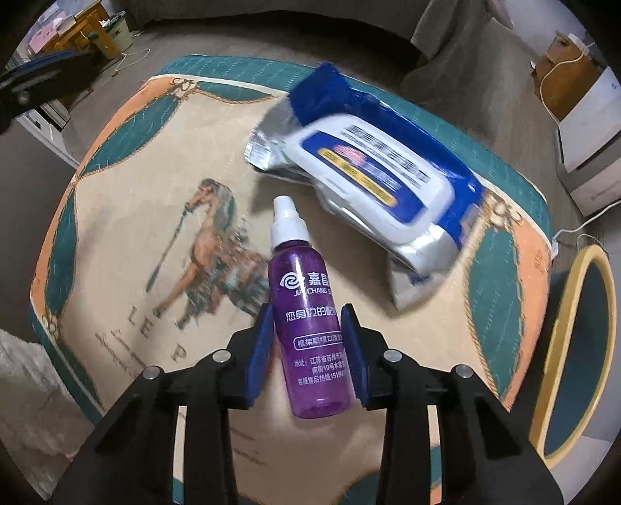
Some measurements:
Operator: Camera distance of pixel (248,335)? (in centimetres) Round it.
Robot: Estimated at 9 centimetres.
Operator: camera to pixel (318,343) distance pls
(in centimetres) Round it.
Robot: Approximately 10 centimetres.
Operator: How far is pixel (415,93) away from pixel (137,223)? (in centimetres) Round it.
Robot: Around 63 centimetres, point to point.
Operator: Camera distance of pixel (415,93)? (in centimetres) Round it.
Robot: Roughly 46 centimetres.
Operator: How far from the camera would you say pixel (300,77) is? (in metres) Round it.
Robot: Pixel (300,77) sits about 0.18 metres away.
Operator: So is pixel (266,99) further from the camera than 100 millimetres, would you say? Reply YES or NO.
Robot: YES
